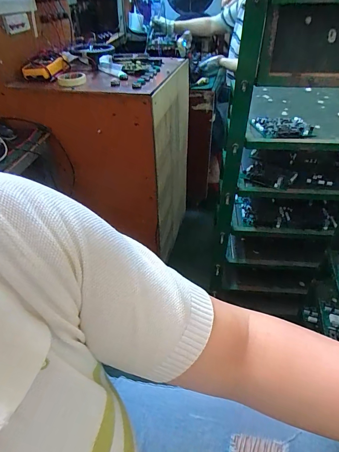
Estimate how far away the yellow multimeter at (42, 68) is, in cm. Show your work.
Edges: (22, 75), (67, 61)
True size ≈ 16.4 cm
Apparent size = √((67 − 22)² + (75 − 61)²) = 47 px
Focal length ≈ 300 px
Distance from the camera = focal length × true size ÷ apparent size = 300 × 16.4 ÷ 47 = 104.7 cm
